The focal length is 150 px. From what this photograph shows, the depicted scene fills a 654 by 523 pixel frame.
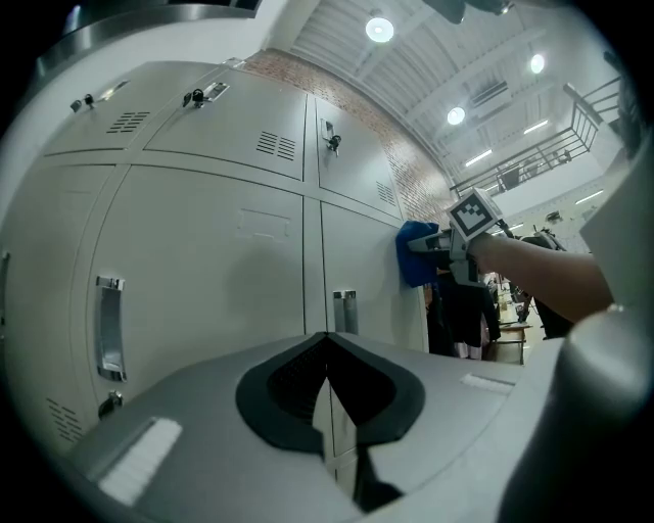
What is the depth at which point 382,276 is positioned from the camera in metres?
0.281

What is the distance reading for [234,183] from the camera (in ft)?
0.586

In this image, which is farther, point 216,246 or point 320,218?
point 320,218

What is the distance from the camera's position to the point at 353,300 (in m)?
0.230

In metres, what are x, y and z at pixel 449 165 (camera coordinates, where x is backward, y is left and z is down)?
(-3.608, -3.764, -2.921)

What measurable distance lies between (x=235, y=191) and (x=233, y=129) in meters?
0.144

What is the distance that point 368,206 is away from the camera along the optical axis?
12.59 inches

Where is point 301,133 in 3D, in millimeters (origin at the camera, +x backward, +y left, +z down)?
(-279, 56, -278)

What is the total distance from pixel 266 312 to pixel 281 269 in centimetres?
5.4

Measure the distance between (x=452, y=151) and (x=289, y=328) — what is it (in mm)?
5955

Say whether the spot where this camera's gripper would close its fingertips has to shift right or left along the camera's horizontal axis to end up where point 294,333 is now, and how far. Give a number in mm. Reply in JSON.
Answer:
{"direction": "left", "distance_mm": 47}

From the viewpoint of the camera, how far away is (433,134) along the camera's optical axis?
326.2cm

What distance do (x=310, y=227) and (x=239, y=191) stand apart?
11.1 cm

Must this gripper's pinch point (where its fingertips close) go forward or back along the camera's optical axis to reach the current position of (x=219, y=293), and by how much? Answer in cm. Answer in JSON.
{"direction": "forward", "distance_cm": 3.2}

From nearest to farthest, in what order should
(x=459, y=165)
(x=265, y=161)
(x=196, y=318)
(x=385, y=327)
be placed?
(x=196, y=318) < (x=265, y=161) < (x=385, y=327) < (x=459, y=165)

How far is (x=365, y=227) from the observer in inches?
11.55

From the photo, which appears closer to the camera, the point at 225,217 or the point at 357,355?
the point at 357,355

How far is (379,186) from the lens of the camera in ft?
1.244

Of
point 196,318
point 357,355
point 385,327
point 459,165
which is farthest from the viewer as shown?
point 459,165

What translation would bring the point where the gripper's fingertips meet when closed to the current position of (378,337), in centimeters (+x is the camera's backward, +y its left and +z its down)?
(-12.7, -7.8, 7.8)

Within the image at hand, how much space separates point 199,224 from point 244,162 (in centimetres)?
11.8

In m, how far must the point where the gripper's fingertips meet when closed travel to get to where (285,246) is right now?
0.128

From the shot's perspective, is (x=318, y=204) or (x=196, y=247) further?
(x=318, y=204)

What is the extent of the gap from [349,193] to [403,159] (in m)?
3.105

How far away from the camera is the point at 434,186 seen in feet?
10.069

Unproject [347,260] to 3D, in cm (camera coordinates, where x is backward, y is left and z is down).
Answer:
(-24.6, -3.3, 0.2)

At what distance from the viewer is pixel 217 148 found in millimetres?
174
